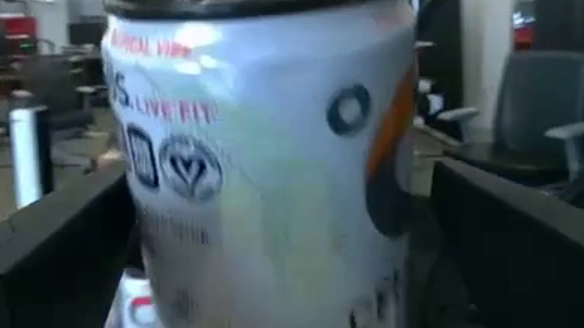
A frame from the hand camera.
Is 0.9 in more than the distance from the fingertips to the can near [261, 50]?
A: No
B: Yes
A

